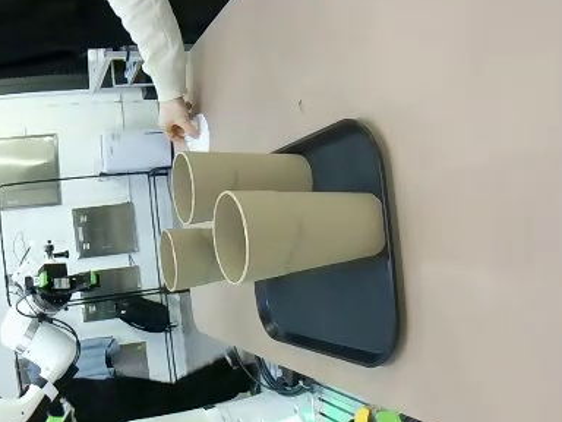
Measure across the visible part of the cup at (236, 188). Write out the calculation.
Real span ≈ 17.0 cm
Opposite edges: (171, 188), (311, 188)
Span in pixels = 311 - 171 = 140 px
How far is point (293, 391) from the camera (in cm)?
102.5
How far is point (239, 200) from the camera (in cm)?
45.3
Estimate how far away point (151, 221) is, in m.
4.441
